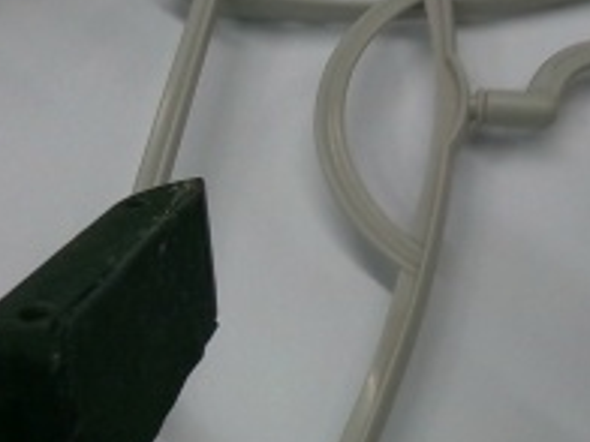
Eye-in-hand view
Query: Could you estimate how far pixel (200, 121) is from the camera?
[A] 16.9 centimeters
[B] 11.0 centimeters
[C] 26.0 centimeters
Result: [C]
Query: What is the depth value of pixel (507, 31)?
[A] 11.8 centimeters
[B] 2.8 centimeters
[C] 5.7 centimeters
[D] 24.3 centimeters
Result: [D]
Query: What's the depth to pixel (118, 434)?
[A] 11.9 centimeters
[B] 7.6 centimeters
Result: [B]
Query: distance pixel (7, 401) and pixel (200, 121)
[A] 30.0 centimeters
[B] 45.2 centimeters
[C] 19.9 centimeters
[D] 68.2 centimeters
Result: [C]
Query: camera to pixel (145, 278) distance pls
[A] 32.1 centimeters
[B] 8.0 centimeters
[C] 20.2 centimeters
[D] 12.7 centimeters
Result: [B]
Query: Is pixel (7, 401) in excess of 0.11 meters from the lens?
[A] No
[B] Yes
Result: [A]
